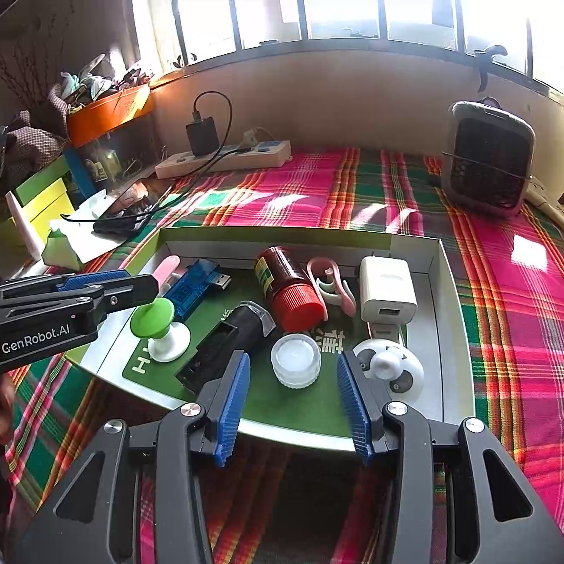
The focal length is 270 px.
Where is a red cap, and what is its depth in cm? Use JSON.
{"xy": [298, 308], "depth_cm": 15.3}
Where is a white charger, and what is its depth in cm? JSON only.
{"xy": [387, 294], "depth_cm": 14.7}
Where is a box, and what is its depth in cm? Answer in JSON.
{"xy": [310, 416], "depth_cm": 13.5}
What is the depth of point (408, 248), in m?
0.184
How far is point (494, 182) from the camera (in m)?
0.227
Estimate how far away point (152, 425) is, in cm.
7.2
